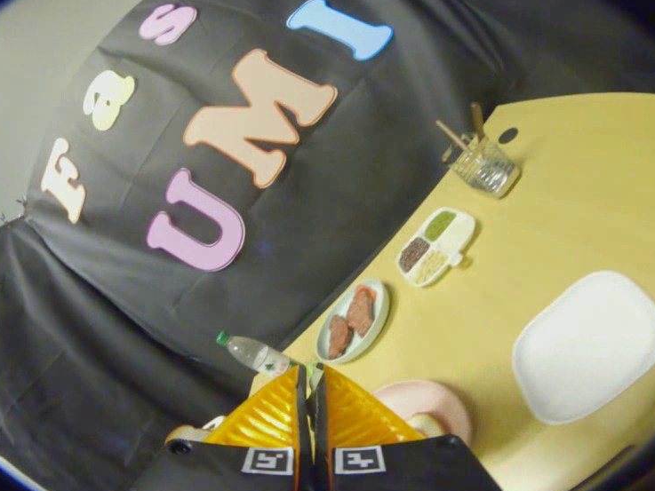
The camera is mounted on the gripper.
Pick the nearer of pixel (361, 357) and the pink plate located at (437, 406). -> The pink plate located at (437, 406) is closest.
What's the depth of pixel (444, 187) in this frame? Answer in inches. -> I'd estimate 26.8 in.
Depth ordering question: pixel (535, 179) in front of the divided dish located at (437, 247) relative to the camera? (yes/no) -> yes
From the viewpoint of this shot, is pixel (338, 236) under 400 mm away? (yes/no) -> no
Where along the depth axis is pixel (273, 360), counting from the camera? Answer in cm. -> That's 51.9 cm.
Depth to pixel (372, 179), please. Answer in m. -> Approximately 0.788 m.
